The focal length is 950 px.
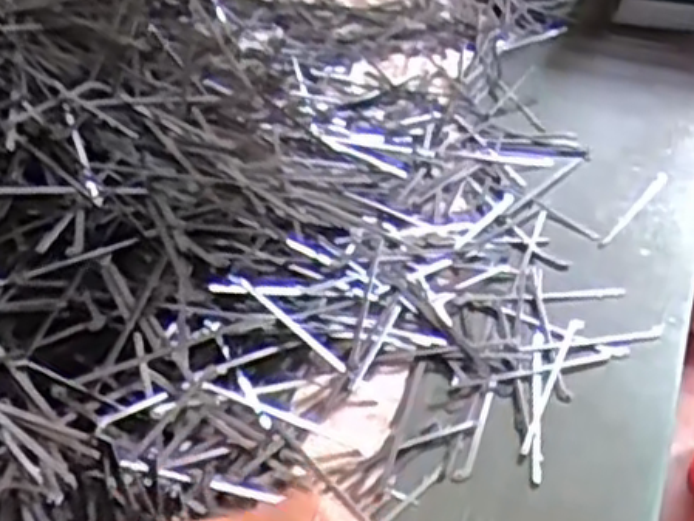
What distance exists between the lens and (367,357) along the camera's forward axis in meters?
0.563

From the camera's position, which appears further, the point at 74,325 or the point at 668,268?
the point at 668,268

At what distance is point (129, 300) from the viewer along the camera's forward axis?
0.511 meters

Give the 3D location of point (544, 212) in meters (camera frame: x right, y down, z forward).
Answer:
(0.143, -0.034, 0.680)

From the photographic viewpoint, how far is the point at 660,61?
34.93 inches

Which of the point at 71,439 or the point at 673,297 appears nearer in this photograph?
the point at 71,439

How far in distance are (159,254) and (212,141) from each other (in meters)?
0.116

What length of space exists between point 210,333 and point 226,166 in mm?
111

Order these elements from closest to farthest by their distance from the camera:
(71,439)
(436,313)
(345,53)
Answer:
(71,439) → (436,313) → (345,53)

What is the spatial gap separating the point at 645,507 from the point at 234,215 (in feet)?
0.954

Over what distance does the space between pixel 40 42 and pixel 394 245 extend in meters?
0.257

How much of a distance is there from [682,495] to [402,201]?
80.0 cm

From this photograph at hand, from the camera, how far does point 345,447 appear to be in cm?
51.8

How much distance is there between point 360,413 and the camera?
0.535 meters

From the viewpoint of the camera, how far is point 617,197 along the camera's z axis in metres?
0.708

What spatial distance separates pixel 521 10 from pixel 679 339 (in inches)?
20.34

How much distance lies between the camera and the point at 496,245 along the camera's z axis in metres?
0.650

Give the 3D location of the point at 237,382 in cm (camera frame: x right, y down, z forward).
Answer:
(-5.8, 6.5, 53.6)

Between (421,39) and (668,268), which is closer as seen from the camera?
(668,268)

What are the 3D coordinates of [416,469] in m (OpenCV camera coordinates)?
(0.037, 0.107, 0.503)

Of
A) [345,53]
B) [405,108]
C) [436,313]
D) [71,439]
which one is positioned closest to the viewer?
[71,439]

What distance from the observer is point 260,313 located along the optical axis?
0.559 metres

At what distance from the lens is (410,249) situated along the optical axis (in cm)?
64.0
